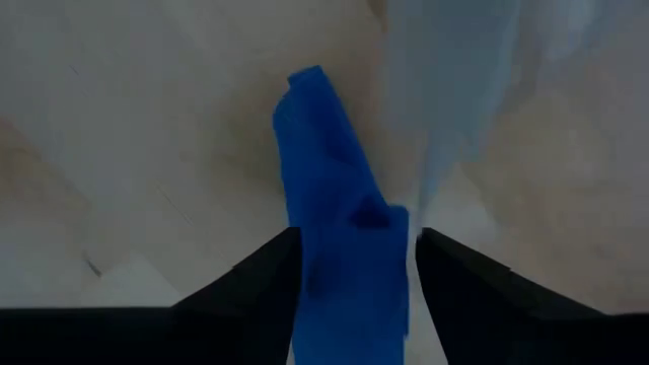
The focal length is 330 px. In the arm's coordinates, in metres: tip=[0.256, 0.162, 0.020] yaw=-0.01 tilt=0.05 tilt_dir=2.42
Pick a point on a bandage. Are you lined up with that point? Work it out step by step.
Bandage: at (340, 252)
Spot straight below the gripper: (360, 232)
Gap right in the image ≈ -0.007 m
Gap up in the image ≈ -0.007 m
Image right, in the arm's axes = (cos(yaw), sin(yaw)) = (cos(-0.01), sin(-0.01)) = (1.000, -0.010)
Image up, in the arm's axes = (-sin(yaw), cos(yaw)) = (0.010, 1.000)
Move = gap right × image right + gap up × image up = -0.007 × (1.000, -0.010) + (-0.007) × (0.010, 1.000) = (-0.007, -0.007) m
Target = tip + move = (0.256, 0.162) + (-0.007, -0.007) = (0.249, 0.155) m
Length of the move = √((-0.007)² + (-0.007)²) = 0.010 m
Lined up (within 0.02 m)? 0.010 < 0.02, so yes
